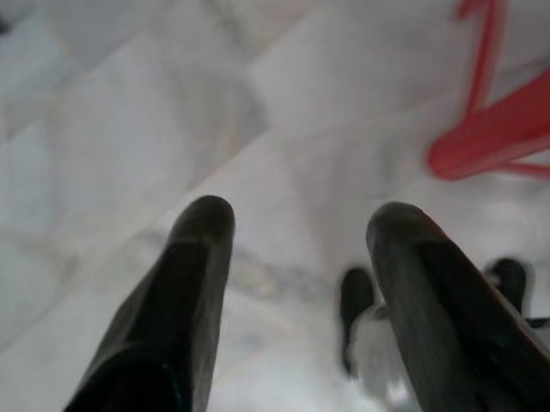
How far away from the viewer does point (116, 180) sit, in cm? 76.6 centimetres
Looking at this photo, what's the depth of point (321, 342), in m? 0.630 metres
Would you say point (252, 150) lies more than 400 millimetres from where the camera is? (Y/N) Y
